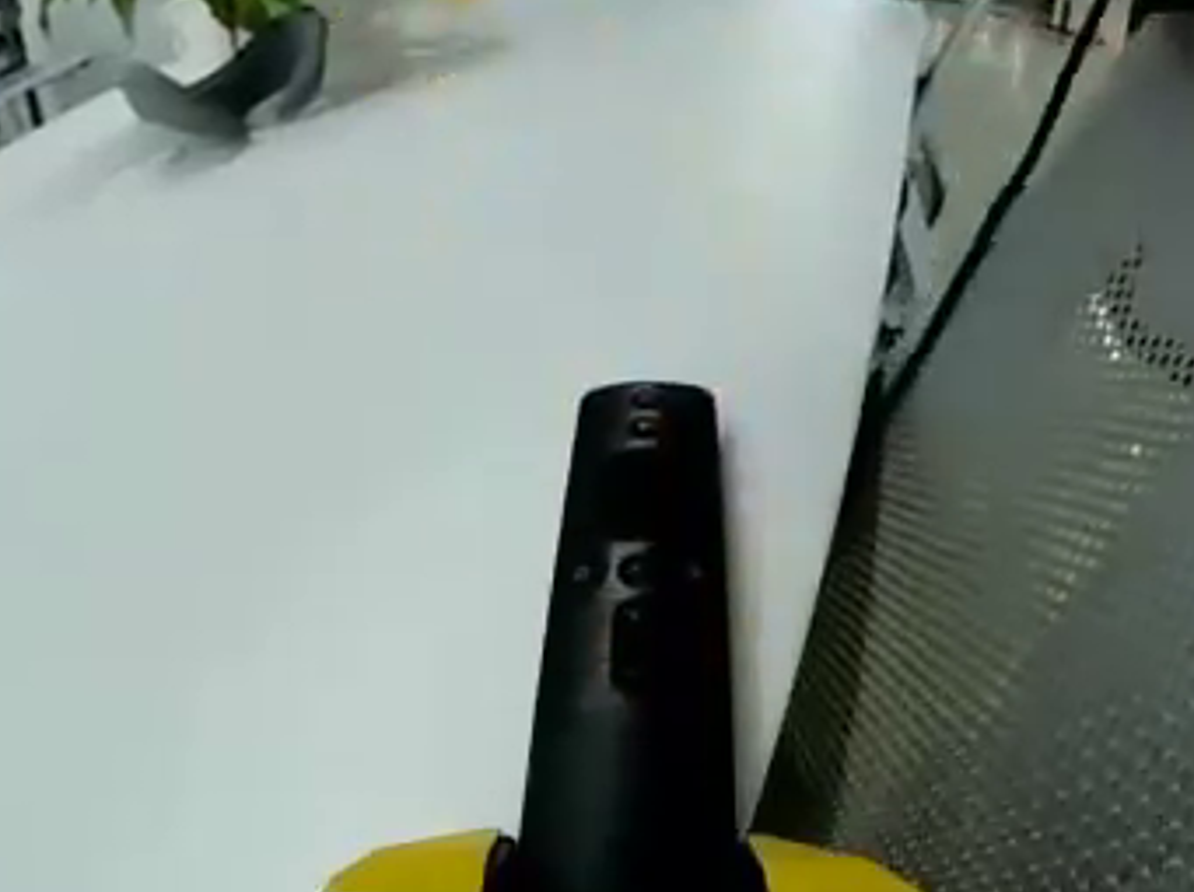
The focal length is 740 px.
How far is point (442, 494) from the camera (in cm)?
19.3
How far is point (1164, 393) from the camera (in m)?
0.13
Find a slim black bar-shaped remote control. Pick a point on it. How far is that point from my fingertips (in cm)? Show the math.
Where the fingertips would meet: pixel (617, 750), depth ≈ 12.4 cm
Slim black bar-shaped remote control: pixel (621, 872), depth ≈ 10.0 cm
Forward = object depth − fingertip depth = 10.0 − 12.4 = -2.4 cm
Right of the fingertips ≈ 0.1 cm
Down from the fingertips ≈ 1.1 cm
Distance = √(forward² + right² + down²) = √((-2.4)² + 0.1² + 1.1²) = 2.6 cm
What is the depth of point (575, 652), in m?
0.13
